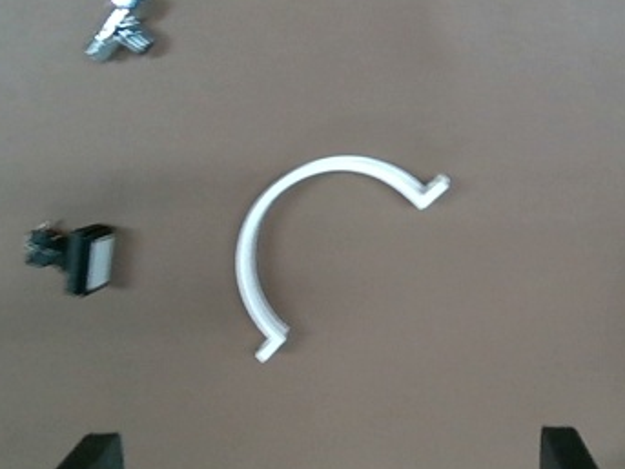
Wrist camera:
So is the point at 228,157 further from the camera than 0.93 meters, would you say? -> no
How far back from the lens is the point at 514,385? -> 0.562 meters
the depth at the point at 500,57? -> 0.501 meters
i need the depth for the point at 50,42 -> 0.537 meters
